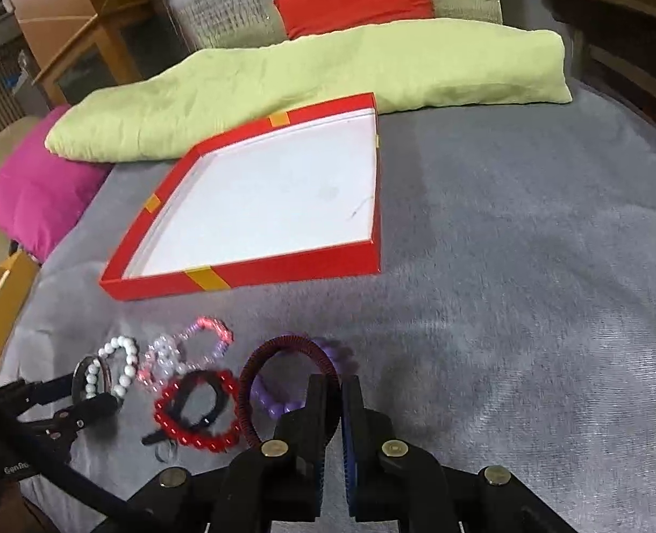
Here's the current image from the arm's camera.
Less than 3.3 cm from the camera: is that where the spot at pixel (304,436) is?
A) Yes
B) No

B

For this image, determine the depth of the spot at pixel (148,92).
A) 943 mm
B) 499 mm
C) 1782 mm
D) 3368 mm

B

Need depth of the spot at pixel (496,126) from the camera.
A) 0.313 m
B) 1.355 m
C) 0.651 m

A

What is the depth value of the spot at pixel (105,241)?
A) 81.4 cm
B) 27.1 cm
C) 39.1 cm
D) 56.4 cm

C

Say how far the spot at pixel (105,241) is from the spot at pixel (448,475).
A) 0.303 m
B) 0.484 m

B

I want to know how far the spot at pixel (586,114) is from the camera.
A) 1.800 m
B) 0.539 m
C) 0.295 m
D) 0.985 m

C

